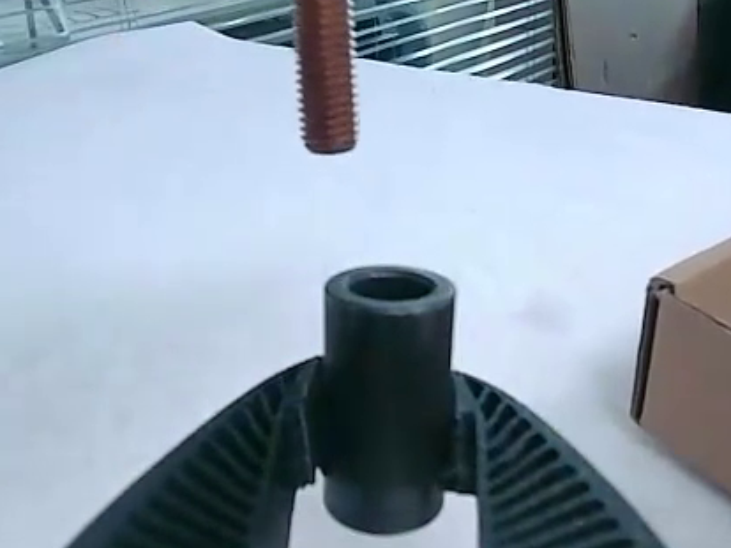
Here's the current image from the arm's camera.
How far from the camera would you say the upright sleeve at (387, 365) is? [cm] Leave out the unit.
11.6
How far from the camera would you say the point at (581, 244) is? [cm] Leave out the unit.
29.2
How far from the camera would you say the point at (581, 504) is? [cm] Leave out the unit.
9.4
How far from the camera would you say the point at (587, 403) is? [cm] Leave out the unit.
21.7
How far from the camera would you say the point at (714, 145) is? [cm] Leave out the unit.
36.2
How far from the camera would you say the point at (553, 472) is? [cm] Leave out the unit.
10.1
